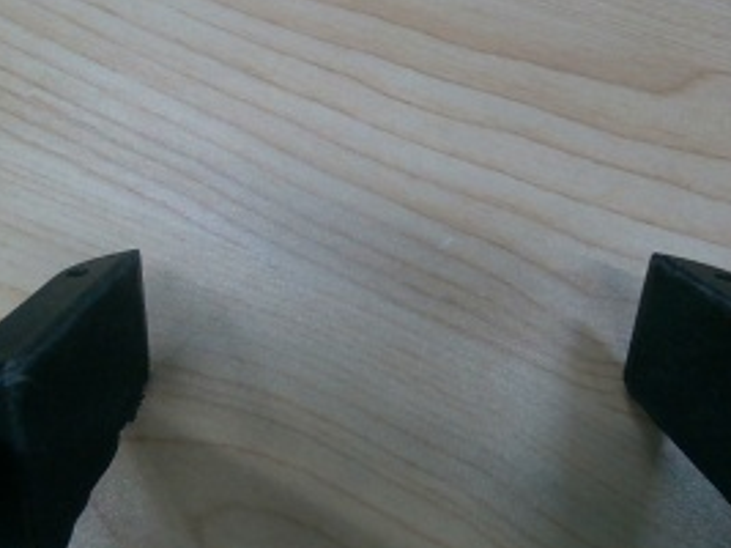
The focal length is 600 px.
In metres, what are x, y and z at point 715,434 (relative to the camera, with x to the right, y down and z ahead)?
(0.043, 0.020, 0.077)

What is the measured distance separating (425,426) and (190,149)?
7.2 centimetres

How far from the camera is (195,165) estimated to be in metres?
0.119

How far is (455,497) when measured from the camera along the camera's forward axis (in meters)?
0.097

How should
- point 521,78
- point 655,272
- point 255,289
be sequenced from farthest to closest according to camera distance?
point 521,78
point 255,289
point 655,272

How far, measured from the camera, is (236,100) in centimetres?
12.7

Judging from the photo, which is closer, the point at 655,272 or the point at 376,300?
the point at 655,272

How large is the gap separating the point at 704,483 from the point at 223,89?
0.384ft

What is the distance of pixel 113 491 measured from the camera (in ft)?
0.311

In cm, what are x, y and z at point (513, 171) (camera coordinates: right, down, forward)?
(3.0, -2.1, 12.2)

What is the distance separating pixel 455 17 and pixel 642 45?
43mm

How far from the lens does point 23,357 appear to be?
0.059 m

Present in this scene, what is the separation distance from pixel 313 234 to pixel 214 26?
6.1 centimetres

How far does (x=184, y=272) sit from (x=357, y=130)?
4.7 centimetres

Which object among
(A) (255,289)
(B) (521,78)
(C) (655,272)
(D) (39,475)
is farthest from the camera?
(B) (521,78)

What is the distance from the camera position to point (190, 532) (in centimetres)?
9.3

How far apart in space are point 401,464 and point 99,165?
0.083 meters

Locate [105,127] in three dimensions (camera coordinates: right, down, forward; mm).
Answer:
(-55, -31, 122)

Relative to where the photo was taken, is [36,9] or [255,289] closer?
[255,289]

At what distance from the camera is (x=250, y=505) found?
0.095 meters

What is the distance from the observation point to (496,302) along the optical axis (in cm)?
11.0

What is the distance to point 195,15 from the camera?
0.452ft

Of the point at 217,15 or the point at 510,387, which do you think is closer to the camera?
the point at 510,387
